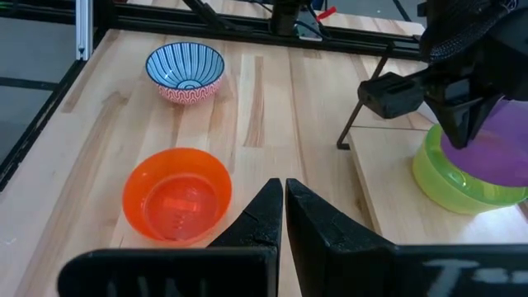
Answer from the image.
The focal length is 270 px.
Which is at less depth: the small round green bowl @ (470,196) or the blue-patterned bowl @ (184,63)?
The small round green bowl.
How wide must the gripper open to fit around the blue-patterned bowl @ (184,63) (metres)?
0.114 m.
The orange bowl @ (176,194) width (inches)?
4.6 in.
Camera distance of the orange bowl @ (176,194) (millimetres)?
338 mm.
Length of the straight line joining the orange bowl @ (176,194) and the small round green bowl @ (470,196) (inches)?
13.2 in.
